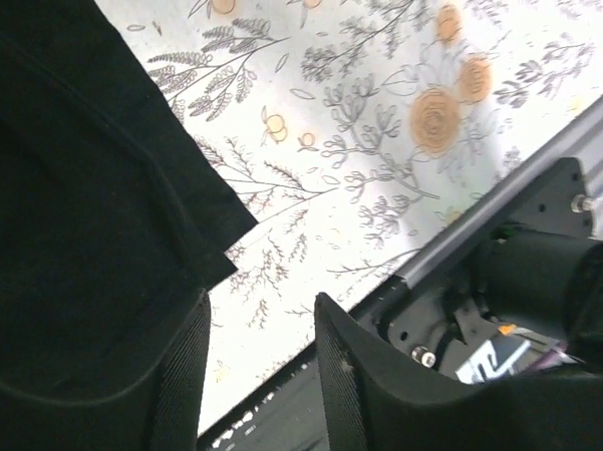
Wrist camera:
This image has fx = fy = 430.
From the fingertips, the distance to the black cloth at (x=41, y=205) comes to 10.0 cm.
